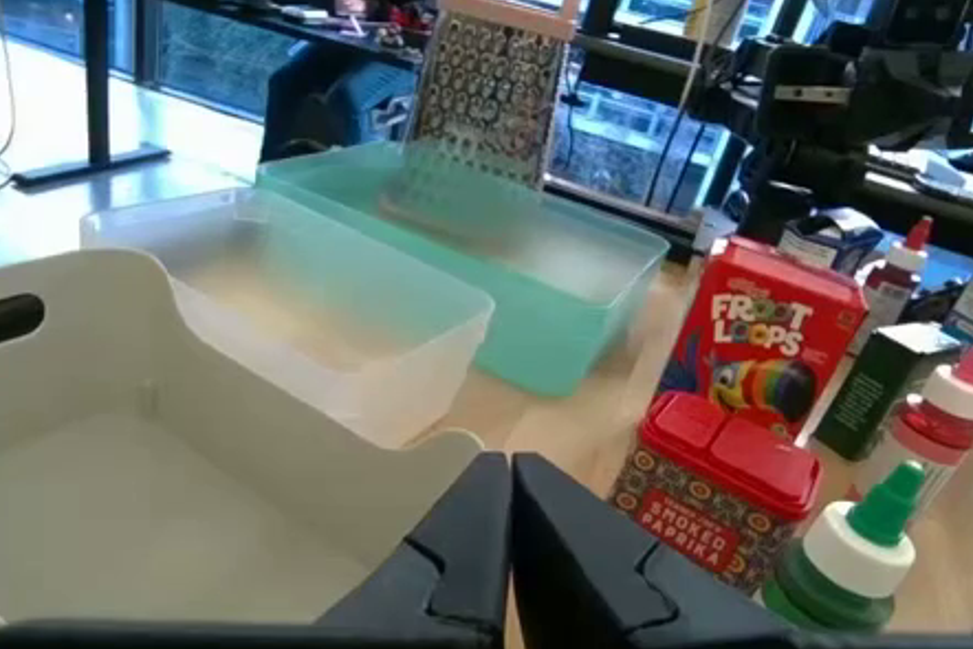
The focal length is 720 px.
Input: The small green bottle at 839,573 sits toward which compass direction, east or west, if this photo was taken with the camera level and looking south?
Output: west
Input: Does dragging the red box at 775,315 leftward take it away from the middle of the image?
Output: no
